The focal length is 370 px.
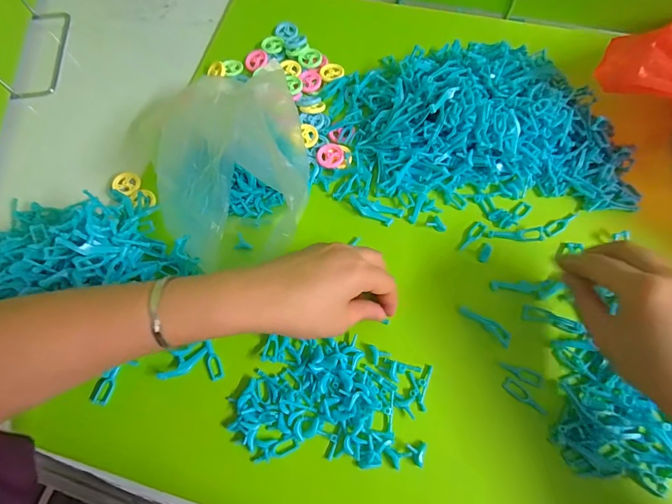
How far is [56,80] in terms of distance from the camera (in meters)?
0.463

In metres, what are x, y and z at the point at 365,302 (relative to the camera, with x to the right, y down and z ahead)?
(0.026, 0.043, 0.320)

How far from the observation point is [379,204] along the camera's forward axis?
0.383 metres

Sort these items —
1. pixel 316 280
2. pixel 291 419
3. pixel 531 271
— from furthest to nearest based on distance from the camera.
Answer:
pixel 531 271 → pixel 291 419 → pixel 316 280

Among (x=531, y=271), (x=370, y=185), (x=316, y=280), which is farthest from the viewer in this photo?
(x=370, y=185)

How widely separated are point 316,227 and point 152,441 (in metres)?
0.256

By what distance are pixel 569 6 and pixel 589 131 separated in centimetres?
22.4

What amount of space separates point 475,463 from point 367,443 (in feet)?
0.364

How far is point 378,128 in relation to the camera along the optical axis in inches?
15.70

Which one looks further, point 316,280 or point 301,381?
point 301,381

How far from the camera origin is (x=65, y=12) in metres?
0.491

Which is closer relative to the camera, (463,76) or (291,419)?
(291,419)

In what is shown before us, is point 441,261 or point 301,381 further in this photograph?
point 441,261

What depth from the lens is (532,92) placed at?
0.369 meters

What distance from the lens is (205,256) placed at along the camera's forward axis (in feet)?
1.086

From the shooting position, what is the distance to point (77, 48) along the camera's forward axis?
0.485m

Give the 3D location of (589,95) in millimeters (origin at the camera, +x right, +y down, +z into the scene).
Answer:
(265, -164, 386)

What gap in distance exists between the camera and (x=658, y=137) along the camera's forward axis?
15.53 inches

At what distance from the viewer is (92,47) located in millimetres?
488

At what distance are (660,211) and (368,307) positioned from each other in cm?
30.9

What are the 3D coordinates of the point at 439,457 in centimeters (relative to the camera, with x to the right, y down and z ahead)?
(9.8, 19.3, 34.7)

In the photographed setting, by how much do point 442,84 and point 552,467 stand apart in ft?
1.213

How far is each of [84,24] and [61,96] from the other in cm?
11.3
